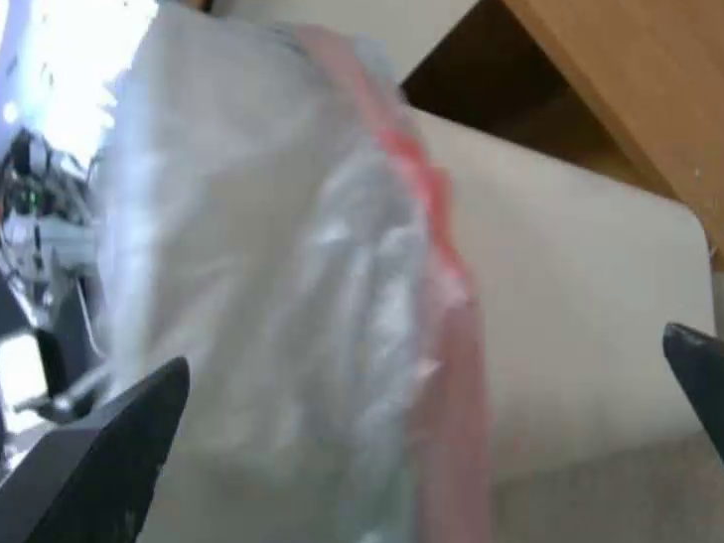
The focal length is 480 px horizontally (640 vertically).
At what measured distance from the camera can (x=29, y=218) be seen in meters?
1.95

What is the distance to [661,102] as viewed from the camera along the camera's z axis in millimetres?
381

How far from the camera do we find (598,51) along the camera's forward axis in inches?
13.62

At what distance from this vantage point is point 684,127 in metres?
0.40

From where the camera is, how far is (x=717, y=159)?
1.357 feet

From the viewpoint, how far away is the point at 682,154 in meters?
0.39

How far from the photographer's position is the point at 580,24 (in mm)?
339

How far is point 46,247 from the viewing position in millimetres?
1958

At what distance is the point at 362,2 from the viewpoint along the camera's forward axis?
0.35 meters
